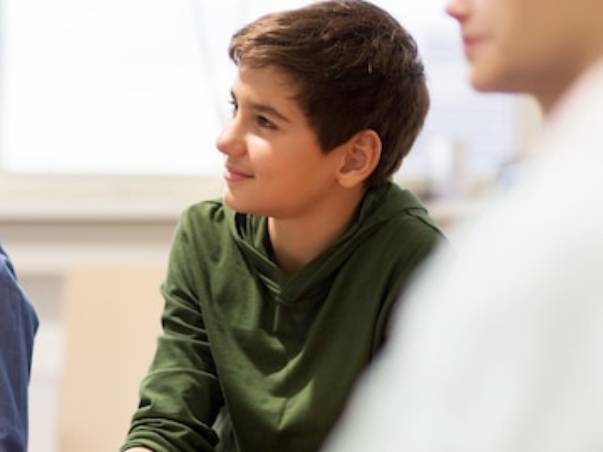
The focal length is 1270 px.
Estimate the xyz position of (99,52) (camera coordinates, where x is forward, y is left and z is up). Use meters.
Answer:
(3.16, 0.50, 0.43)

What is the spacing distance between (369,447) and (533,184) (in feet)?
0.42

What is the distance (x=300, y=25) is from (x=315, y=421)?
0.51 metres

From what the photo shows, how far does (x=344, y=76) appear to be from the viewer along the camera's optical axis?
166cm

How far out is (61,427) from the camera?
214 cm

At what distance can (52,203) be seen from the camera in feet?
9.85

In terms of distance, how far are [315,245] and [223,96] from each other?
1.64m

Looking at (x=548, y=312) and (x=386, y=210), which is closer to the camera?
(x=548, y=312)

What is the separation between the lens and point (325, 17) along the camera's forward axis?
5.45 feet

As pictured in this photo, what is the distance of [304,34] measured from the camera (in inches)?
64.9

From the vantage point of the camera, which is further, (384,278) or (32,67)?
(32,67)

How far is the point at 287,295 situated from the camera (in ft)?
5.26

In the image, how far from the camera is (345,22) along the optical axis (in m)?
1.66

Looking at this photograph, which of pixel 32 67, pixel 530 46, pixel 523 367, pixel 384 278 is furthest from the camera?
pixel 32 67

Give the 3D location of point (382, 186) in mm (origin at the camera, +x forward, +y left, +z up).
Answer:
(1708, -108, 53)

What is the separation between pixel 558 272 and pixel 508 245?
0.09 feet

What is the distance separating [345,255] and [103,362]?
749mm

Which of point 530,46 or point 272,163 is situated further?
point 272,163

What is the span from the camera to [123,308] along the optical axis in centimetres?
224

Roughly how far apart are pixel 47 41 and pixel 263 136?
1579mm

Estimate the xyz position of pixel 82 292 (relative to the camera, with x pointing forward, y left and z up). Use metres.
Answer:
(2.23, 0.38, -0.12)

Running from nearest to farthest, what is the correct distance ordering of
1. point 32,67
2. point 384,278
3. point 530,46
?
point 530,46 < point 384,278 < point 32,67

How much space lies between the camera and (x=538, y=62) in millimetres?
627
